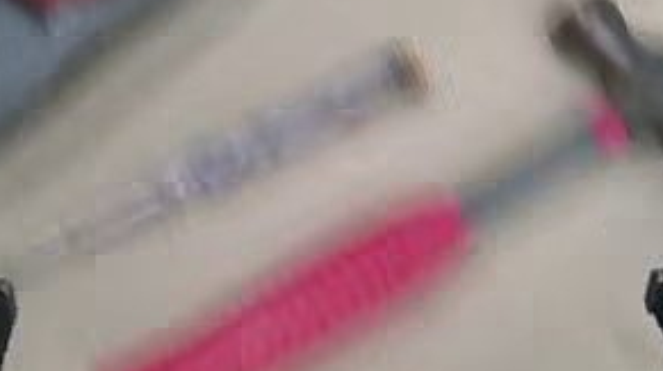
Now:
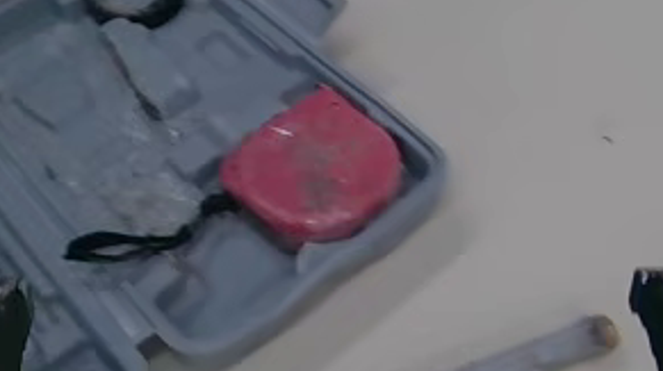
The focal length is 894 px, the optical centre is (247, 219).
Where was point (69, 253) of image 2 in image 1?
out of view
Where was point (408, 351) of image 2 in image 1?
[190, 118]
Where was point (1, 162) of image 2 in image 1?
out of view
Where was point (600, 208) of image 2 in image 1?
out of view
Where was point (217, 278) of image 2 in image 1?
out of view
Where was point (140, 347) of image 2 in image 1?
out of view
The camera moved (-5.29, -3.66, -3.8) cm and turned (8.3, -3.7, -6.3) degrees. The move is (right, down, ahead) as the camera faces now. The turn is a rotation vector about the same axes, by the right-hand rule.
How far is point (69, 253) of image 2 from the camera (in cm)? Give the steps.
In image 1: out of view, so can't triangulate
Depth by eye ≈ 30.3 cm
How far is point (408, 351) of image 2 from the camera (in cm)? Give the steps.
In image 1: (190, 118)
Lens distortion: small
With the camera's turn undone = (190, 118) rotated by (-8.3, 3.7, 6.3) degrees = (252, 245)
Parallax in x = 252 - 408 = -156 px
Pixels from centre = 252 - 247 = 5 px
Depth = (focal length × move right - pixels from centre × move ahead) / parallax = (894 × (-5.29) - 5 × (-3.8)) / (-156) = (-4729.26 - (-19)) / (-156) = -4710.26 / (-156) = 30.2 cm
